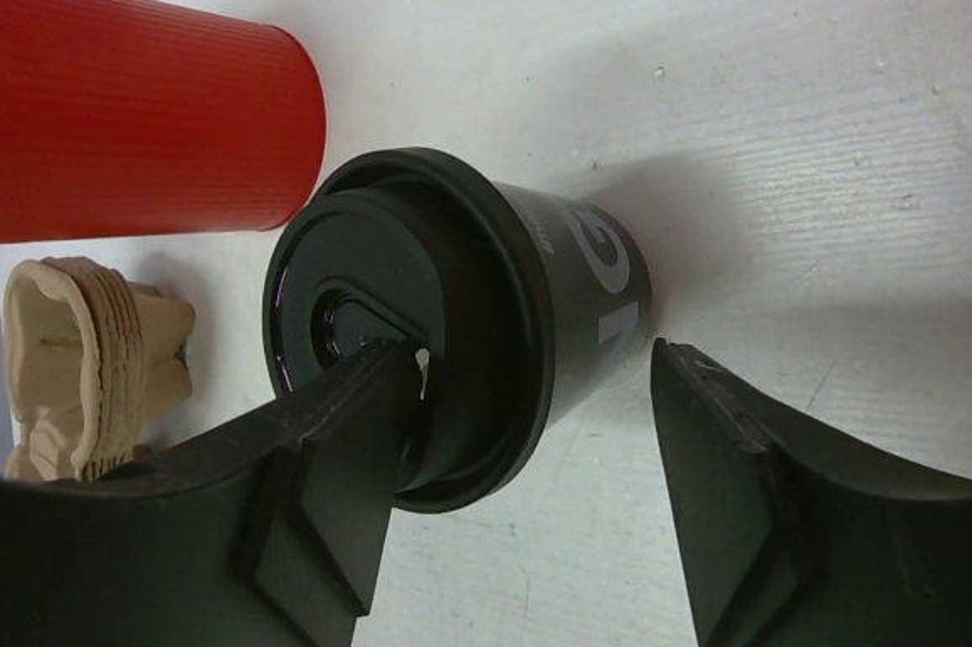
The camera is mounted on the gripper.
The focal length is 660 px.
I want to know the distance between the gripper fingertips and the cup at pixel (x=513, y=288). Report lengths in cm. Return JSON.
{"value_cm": 1.4}
